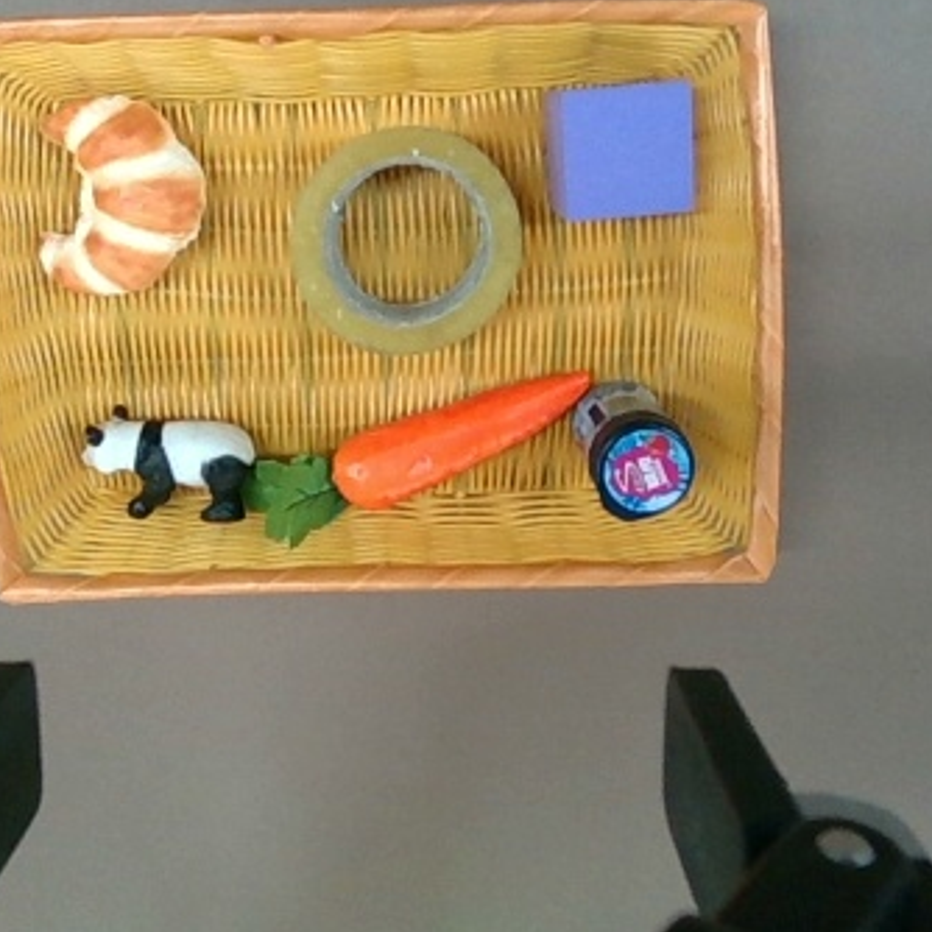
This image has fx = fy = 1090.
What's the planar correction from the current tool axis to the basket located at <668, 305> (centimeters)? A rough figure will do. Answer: 14 centimetres to the right, then 4 centimetres up
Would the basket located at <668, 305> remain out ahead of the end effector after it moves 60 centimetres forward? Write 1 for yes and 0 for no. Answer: 0
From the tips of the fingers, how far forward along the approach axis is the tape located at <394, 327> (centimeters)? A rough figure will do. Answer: 37 centimetres
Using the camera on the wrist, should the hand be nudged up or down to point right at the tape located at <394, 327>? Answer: up
